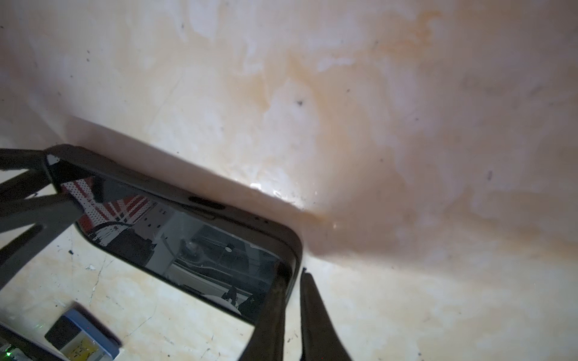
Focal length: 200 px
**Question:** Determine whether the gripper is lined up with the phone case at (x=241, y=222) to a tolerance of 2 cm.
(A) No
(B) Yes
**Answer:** A

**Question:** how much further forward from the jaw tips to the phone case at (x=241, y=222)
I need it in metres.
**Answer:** 0.017 m

